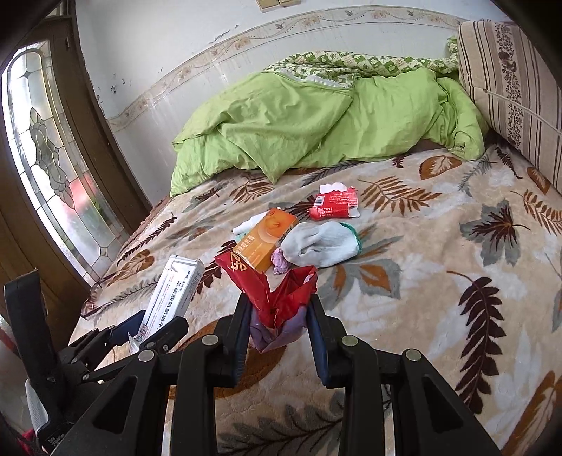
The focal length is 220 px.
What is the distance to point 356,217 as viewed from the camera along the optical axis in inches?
13.18

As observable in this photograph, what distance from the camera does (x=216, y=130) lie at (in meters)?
0.561

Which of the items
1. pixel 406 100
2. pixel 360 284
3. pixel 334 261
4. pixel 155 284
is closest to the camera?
pixel 360 284

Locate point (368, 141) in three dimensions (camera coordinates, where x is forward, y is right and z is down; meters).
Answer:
(0.483, 0.239, -0.264)

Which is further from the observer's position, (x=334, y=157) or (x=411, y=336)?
(x=334, y=157)

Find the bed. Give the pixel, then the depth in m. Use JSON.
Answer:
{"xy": [439, 280], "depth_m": 0.192}

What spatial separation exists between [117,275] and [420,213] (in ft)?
2.217

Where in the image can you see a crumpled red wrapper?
(277, 292)

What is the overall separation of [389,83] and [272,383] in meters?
0.743

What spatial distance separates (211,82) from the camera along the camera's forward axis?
2.360 feet

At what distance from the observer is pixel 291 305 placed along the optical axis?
10.2cm

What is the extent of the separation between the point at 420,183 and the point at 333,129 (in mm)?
283

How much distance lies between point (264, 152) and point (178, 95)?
67.1cm

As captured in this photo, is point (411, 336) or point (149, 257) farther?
point (149, 257)

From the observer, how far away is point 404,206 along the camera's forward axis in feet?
1.027

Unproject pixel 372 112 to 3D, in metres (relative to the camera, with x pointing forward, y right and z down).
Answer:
(0.468, 0.258, -0.354)

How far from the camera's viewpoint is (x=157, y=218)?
2.151 feet

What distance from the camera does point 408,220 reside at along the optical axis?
285mm

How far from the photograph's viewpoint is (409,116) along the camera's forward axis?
409 mm
